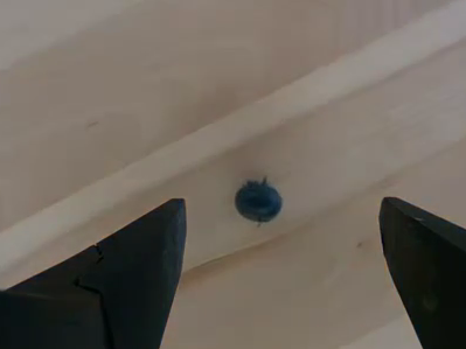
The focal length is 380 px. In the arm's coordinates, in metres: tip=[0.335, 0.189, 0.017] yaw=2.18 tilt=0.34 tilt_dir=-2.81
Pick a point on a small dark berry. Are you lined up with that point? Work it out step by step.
Small dark berry: pixel (258, 201)
Going straight down, the gripper lands at: (260, 200)
Gap right in the image ~ 0.000 m
Gap up in the image ~ 0.000 m
Image right, in the arm's axes = (cos(yaw), sin(yaw)) = (cos(2.18), sin(2.18)) = (-0.572, 0.820)
Image up, in the arm's axes = (-sin(yaw), cos(yaw)) = (-0.820, -0.572)
Move = gap right * image right + gap up * image up = 0.000 * (-0.572, 0.820) + 0.000 * (-0.820, -0.572) = (0.000, 0.000) m
New position = tip + move = (0.335, 0.189) + (0.000, 0.000) = (0.335, 0.189) m
Distance to move = sqrt(0.000**2 + 0.000**2) = 0.000 m
Lined up (within 0.02 m)? 0.000 < 0.02, so yes
